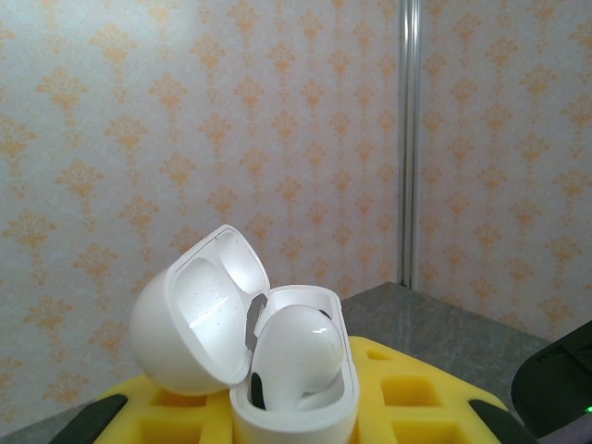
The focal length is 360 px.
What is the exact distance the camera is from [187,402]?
0.067 meters

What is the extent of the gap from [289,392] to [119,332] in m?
0.607

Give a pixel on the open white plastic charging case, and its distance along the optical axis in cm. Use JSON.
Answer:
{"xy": [186, 334], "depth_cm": 5.5}

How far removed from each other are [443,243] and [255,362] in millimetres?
890

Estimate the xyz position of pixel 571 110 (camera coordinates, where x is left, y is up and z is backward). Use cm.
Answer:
(-48.1, 19.3, -62.0)

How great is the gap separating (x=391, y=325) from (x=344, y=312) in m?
0.109

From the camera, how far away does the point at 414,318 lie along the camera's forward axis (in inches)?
30.05

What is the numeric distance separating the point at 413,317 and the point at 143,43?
70.7 centimetres

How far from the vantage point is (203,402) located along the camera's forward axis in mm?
66

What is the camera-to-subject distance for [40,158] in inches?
19.16

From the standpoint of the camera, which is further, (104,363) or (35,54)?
(104,363)

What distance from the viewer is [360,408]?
62 mm

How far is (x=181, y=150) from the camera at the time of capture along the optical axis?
0.594 meters

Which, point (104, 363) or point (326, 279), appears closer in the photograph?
point (104, 363)

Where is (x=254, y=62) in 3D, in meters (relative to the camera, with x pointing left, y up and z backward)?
(0.065, 0.284, -0.641)

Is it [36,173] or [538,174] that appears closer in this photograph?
[36,173]

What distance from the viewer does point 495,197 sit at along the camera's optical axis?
0.753m

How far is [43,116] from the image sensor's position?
48.1 cm
